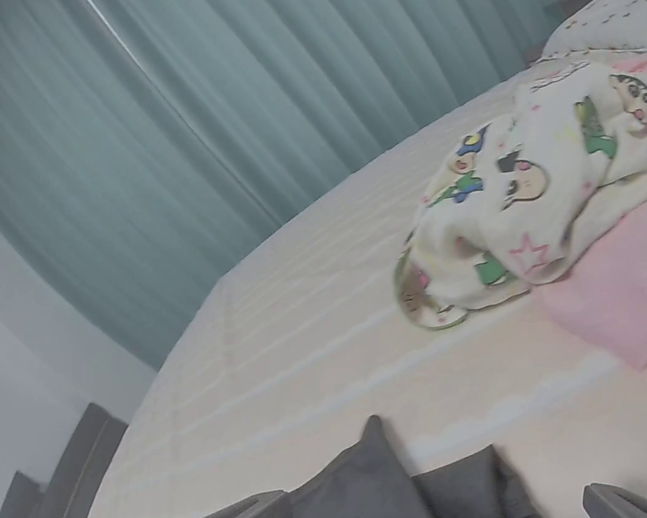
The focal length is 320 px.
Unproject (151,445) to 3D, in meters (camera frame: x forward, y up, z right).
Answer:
(0.567, -0.338, -0.368)

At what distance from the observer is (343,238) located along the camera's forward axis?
23.50 inches

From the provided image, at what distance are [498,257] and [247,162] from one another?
1.519 metres

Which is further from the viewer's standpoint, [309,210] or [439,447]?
[309,210]

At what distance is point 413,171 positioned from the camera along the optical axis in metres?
0.635

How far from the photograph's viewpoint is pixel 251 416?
13.36 inches

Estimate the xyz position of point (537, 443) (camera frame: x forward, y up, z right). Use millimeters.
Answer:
(112, -86, 99)

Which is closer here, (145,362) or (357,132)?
(357,132)

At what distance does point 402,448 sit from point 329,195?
102.2 centimetres

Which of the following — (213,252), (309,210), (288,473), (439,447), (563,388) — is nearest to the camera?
(563,388)

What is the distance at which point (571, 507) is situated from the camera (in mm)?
78

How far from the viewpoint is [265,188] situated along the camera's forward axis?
1.595m

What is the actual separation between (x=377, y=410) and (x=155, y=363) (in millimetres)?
2694

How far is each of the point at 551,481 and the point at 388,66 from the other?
148.3cm

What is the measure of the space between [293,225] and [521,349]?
1021 mm

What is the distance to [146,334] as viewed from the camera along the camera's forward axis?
89.35 inches

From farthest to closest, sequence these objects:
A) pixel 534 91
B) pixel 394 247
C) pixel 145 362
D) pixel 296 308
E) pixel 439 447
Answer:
pixel 145 362, pixel 296 308, pixel 394 247, pixel 534 91, pixel 439 447

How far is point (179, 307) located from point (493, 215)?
2210 mm

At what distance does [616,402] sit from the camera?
96 millimetres

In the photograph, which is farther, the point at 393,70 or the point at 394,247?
the point at 393,70

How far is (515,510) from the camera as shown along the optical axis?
90 mm

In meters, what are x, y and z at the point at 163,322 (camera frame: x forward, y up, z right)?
(2.185, -0.382, -1.116)

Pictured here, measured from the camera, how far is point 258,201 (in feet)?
5.344
